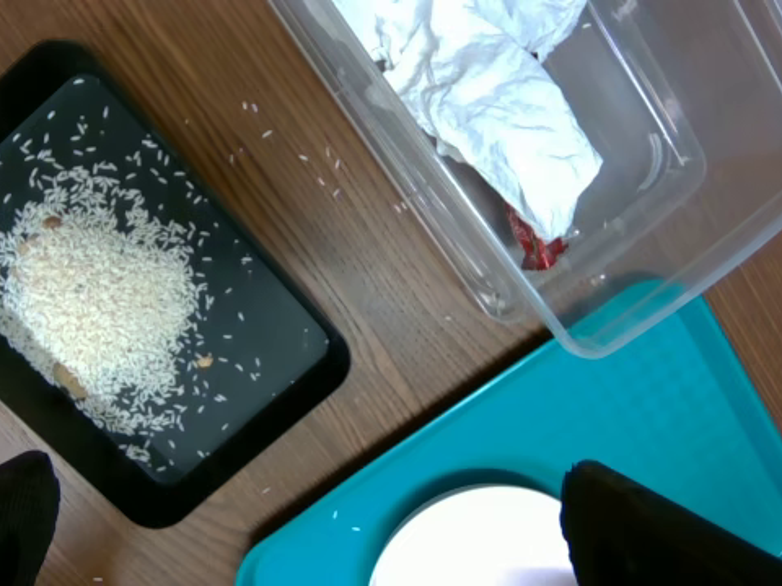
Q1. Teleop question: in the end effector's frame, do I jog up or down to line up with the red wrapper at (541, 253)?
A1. down

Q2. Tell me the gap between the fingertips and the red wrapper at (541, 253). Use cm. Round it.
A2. approximately 28 centimeters

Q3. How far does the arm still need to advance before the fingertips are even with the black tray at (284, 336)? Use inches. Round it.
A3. approximately 10 inches

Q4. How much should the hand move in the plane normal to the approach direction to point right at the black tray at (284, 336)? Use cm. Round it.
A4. left: 2 centimeters / down: 12 centimeters

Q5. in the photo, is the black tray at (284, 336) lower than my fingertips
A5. no

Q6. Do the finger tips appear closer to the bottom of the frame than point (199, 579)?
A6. no

